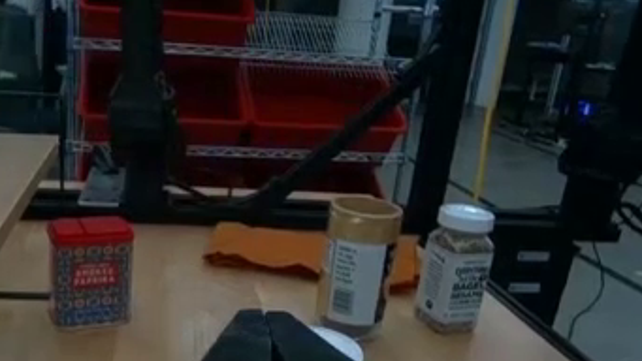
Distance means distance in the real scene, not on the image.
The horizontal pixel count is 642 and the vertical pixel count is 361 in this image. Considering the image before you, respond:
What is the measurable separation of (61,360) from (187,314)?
12.7 centimetres

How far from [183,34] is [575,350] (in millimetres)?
1798

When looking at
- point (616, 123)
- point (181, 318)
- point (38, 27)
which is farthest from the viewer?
point (38, 27)

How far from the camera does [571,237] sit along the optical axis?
2.994 feet

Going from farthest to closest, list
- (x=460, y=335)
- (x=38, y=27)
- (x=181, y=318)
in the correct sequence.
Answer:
(x=38, y=27) > (x=460, y=335) > (x=181, y=318)

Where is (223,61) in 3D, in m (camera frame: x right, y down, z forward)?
(-0.373, -0.447, 2.306)

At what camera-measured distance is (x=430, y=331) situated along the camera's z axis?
0.562 metres

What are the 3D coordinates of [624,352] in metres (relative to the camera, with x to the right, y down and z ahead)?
(1.190, 0.694, 2.611)

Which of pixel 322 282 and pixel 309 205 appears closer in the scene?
pixel 322 282

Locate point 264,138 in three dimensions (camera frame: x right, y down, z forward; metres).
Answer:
(-0.212, -0.152, 2.235)

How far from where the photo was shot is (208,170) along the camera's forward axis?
2.180 metres

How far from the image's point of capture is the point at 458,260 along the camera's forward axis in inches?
21.53

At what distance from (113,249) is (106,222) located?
3.4 centimetres

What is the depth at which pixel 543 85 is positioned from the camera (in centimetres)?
527.1

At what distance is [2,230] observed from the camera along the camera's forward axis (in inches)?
10.95

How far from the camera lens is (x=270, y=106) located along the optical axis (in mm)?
2351

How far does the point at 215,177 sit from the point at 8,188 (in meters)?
1.877

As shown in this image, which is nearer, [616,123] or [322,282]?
[322,282]

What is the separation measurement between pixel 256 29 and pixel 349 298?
1.875 meters

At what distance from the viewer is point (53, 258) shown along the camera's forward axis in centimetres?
44.6

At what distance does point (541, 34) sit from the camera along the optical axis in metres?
5.356

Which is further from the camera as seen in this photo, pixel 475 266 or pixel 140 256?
pixel 140 256

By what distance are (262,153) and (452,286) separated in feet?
5.608
